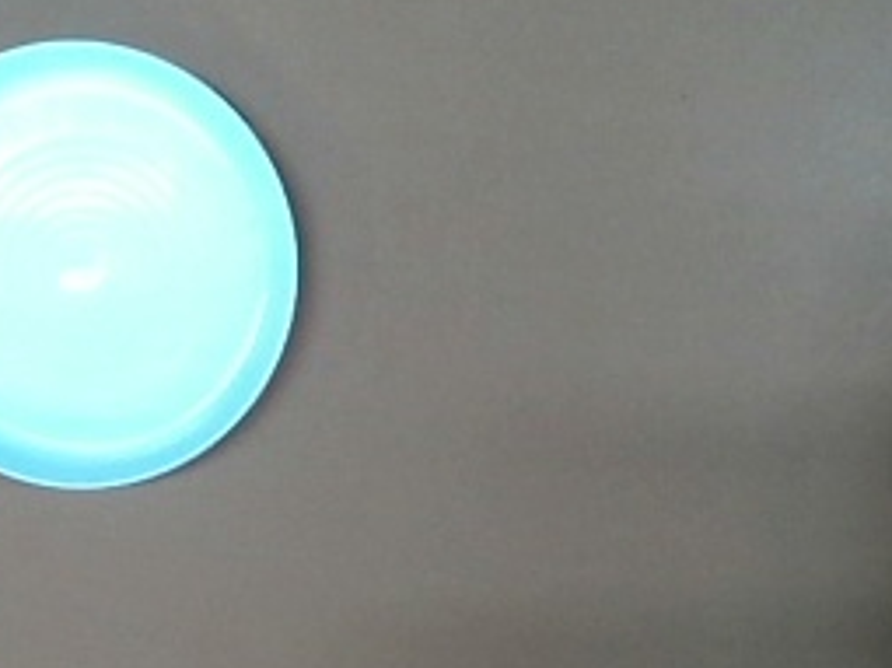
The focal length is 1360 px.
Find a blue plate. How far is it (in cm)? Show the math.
Pixel: (78, 253)
Endpoints: (78, 43), (78, 487)
Span in the image = 487 - 43 = 444 px
Actual span: about 18.4 cm
Distance = focal length * actual span / span in the image = 1360 * 18.4 / 444 = 56.4 cm
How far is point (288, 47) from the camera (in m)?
0.564
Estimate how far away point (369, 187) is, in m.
0.574
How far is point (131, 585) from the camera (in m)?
0.607
